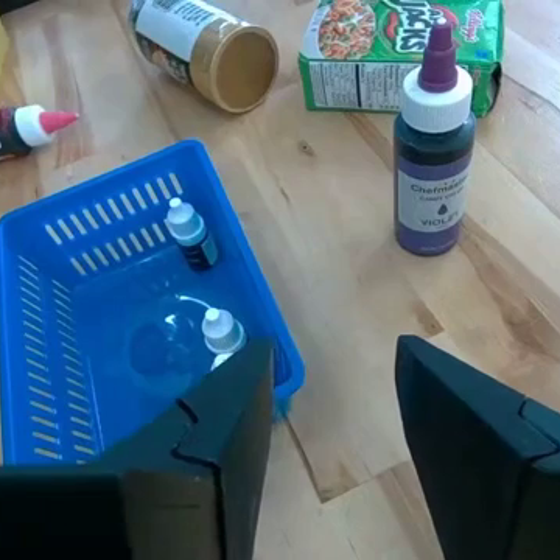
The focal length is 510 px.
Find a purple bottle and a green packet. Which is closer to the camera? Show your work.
Purple bottle: at (436, 123), depth: about 20.1 cm
Green packet: at (367, 33), depth: about 32.0 cm
Compare the depths: 20.1 < 32.0
Closer to the camera: purple bottle
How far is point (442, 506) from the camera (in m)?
0.083
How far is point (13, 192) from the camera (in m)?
0.356
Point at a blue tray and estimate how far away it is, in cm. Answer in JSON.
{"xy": [91, 262], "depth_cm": 28.6}
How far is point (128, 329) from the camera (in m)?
0.272
